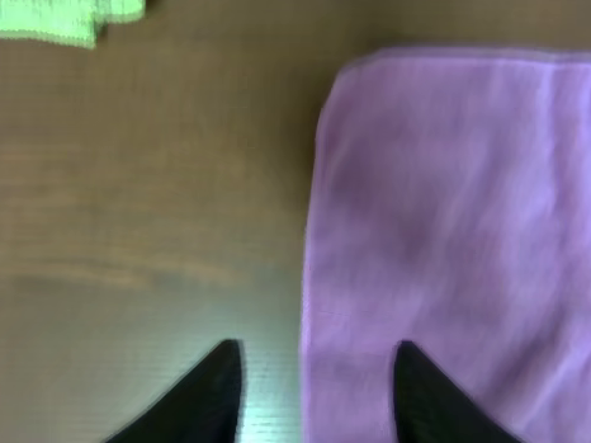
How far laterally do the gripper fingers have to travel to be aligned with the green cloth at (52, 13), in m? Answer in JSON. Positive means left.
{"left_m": 0.141}

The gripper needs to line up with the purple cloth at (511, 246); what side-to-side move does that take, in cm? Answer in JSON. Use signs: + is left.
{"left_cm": -11.9}

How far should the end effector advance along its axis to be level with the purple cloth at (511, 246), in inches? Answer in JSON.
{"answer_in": 5.6}

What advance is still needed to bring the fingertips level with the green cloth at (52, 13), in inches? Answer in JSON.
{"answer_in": 6.9}

